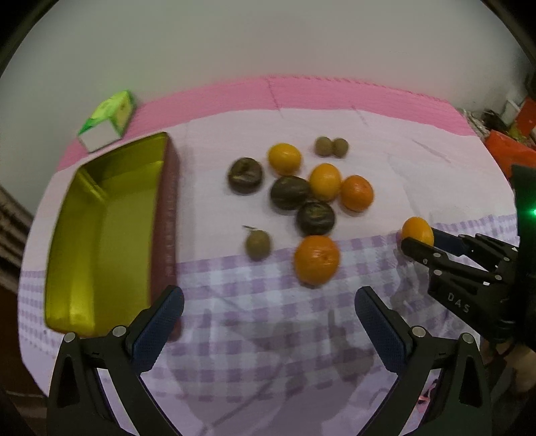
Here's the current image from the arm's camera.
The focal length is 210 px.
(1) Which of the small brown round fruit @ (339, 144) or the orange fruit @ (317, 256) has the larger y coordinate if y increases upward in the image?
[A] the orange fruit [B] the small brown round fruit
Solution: B
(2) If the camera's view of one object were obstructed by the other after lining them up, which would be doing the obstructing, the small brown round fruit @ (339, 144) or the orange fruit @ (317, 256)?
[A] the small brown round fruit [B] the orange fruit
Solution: B
